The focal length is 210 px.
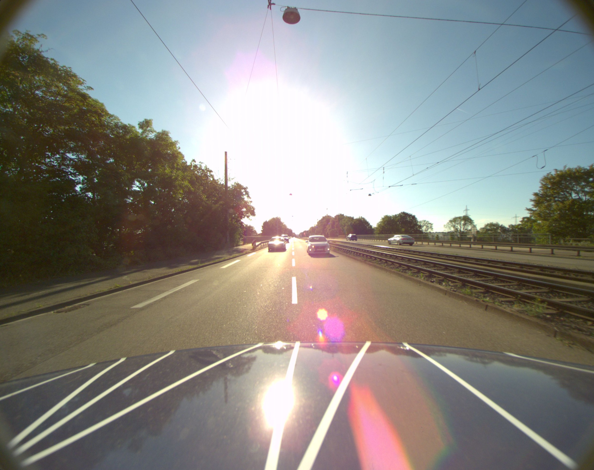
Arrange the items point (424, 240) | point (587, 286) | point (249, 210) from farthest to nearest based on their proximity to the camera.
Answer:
point (424, 240), point (249, 210), point (587, 286)

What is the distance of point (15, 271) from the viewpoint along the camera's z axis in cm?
714

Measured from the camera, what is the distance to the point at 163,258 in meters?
13.8

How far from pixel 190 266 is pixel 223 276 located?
3748 mm

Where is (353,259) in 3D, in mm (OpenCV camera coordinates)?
(3309, 1327, 12374)

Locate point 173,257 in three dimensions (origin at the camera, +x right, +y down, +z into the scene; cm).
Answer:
(-877, 140, 1464)

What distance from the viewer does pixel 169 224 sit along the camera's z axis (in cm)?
1560

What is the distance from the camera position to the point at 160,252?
14.3 meters

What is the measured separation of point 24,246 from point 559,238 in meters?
35.9

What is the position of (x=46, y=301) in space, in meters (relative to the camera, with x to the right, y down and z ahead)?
(-6.72, 1.70, 5.57)

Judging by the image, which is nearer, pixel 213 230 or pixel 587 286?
pixel 587 286

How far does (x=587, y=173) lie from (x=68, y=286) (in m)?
36.7

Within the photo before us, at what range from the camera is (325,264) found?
1138 centimetres

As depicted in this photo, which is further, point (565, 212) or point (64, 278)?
point (565, 212)

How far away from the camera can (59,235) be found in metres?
7.99

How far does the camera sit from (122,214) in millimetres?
13032

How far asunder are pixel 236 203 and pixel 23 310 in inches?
1042

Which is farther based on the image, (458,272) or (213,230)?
(213,230)

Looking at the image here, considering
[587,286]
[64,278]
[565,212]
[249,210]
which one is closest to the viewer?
[587,286]

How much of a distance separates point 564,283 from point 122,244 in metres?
20.9

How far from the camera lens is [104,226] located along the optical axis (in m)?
16.2

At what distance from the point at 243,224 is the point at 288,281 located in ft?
93.8

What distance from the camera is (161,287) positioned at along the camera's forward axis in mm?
7304
